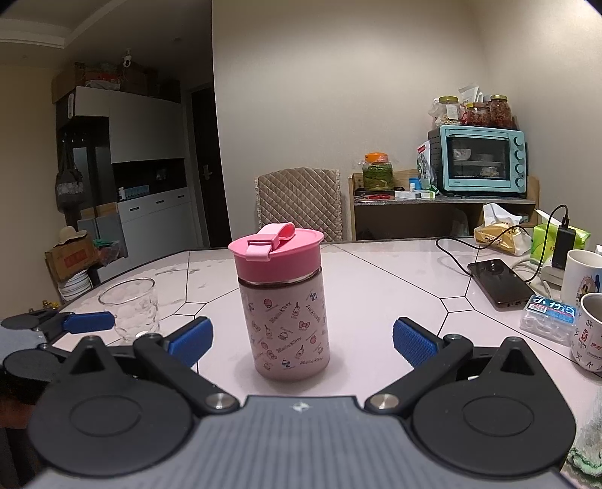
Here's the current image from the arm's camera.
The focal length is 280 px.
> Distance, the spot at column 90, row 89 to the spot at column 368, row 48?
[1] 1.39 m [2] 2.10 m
[2]
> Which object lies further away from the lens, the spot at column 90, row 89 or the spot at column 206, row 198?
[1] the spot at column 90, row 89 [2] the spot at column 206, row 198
[2]
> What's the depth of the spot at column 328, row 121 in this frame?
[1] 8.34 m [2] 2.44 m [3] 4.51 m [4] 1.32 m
[4]
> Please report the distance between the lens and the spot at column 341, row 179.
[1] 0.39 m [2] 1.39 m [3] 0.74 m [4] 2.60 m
[2]
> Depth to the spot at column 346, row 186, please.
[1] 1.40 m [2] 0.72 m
[1]
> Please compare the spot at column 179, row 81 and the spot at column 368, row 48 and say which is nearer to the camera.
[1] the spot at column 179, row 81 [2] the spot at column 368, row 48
[2]
